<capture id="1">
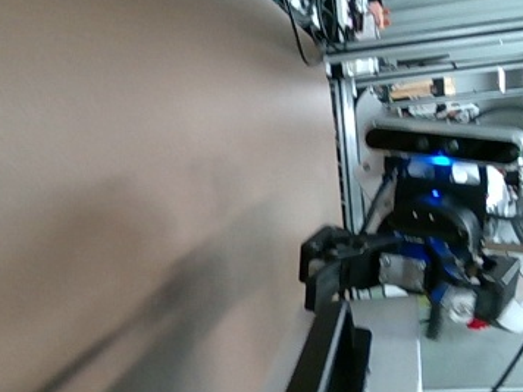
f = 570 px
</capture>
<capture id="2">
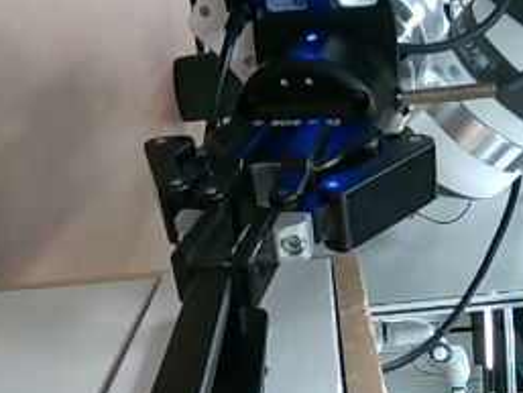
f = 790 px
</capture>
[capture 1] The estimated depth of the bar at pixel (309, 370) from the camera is 18.5 cm.
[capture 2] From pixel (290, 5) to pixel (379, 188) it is 8.8 cm.
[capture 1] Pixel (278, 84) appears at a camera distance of 88.5 cm.
